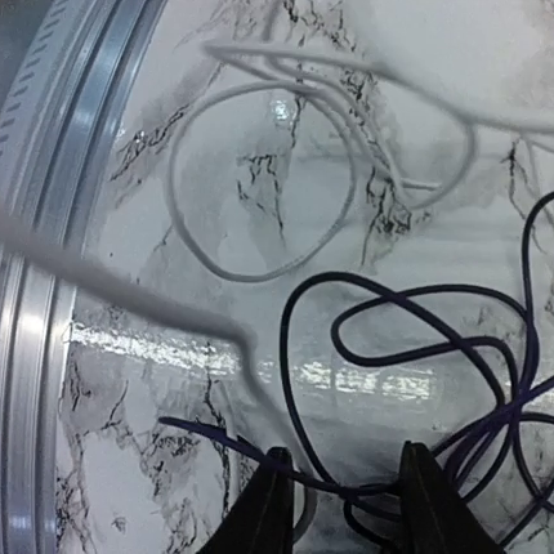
### Give the distance from the end effector fingertips to the metal table rail at 59,193. Use metres. Just the number.
0.166

